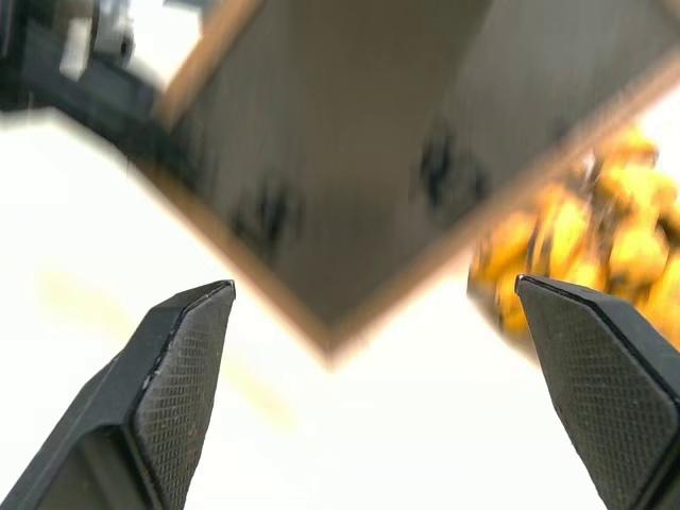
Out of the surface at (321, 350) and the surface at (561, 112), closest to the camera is the surface at (561, 112).
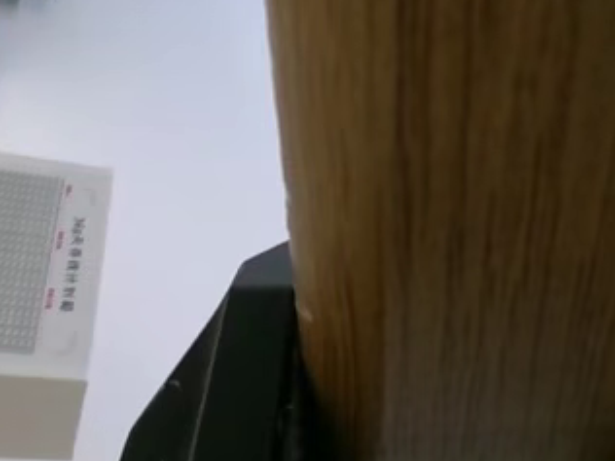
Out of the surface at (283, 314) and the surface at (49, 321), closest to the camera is the surface at (283, 314).
